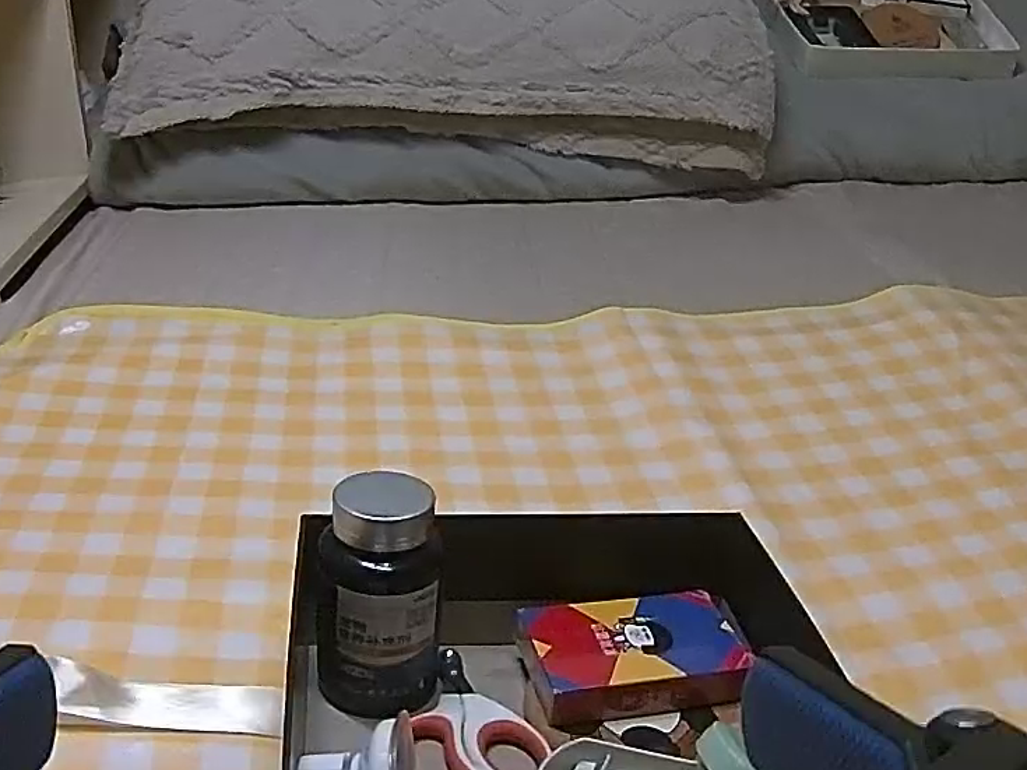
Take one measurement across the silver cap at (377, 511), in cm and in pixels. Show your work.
Real size ~ 3.9 cm
Endpoints: (333, 511), (433, 511)
Size in pixels = 433 - 333 = 100 px
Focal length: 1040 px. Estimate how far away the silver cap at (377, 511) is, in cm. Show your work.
Depth = focal length * real size / size in pixels = 1040 * 3.9 / 100 = 40.6 cm
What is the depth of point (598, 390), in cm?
72.2
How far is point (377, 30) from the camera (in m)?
1.039
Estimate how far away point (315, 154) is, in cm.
108.5
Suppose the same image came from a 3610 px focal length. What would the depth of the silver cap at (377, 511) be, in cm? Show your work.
Depth = focal length * real size / size in pixels = 3610 * 3.9 / 100 = 140.8 cm
